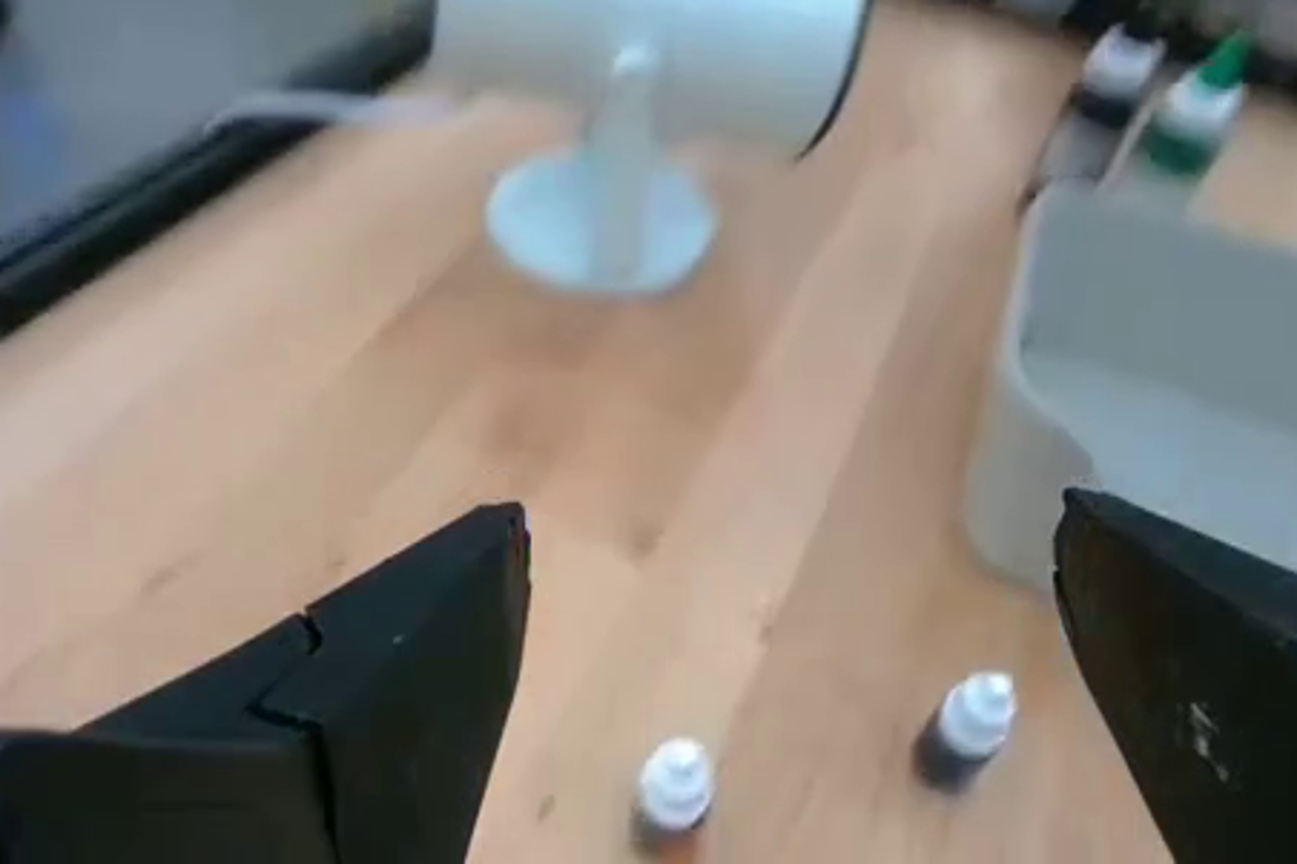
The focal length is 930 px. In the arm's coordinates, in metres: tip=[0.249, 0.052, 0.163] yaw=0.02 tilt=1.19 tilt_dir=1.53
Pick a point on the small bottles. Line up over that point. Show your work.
Small bottles: pixel (678, 782)
Where the gripper would land: below the picture
Offset right in the picture: about 0.006 m
Offset up in the picture: about 0.032 m
Picture right, in the arm's axes = (cos(yaw), sin(yaw)) = (cos(0.02), sin(0.02)) = (1.000, 0.020)
Picture up, in the arm's axes = (-sin(yaw), cos(yaw)) = (-0.020, 1.000)
Move = offset right * picture right + offset up * picture up = 0.006 * (1.000, 0.020) + 0.032 * (-0.020, 1.000) = (0.005, 0.032) m
Target = tip + move = (0.249, 0.052) + (0.005, 0.032) = (0.254, 0.084) m
Distance to move = sqrt(0.005^2 + 0.032^2) = 0.032 m
Lined up before moving (within 0.02 m)? 0.032 >= 0.02, so no
